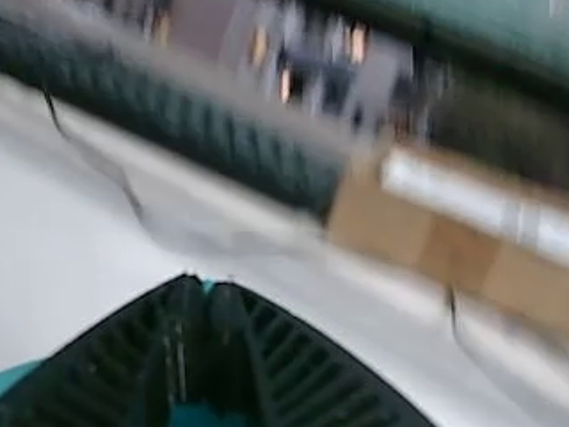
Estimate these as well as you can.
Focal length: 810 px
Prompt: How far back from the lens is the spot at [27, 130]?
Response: About 68.4 cm from the camera.

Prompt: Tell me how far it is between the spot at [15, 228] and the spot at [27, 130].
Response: Straight line: 8.9 cm.

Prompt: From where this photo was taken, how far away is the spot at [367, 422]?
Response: Looks like 9.9 cm.

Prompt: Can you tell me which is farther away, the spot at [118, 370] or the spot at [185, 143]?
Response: It would be the spot at [185, 143].

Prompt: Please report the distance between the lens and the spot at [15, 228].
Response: It's roughly 71.2 cm from the lens.

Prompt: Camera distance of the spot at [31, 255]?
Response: About 70.8 cm from the camera.

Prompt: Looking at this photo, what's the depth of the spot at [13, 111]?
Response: The depth is 68.5 cm.

